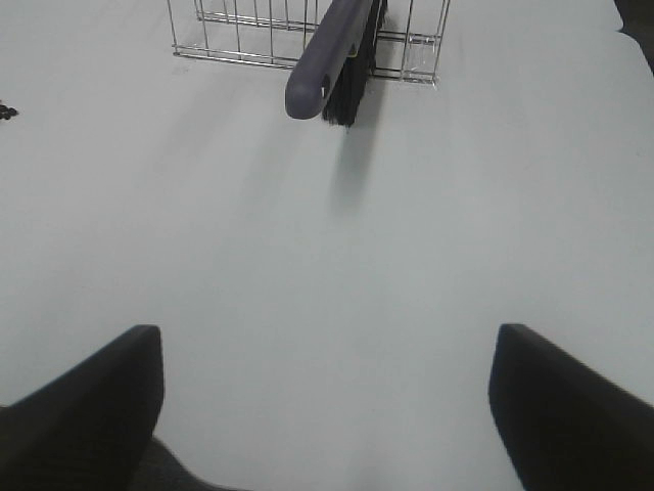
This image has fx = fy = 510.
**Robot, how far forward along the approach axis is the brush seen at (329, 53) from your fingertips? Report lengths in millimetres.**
Looks like 286 mm.

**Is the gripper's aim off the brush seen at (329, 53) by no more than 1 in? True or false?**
False

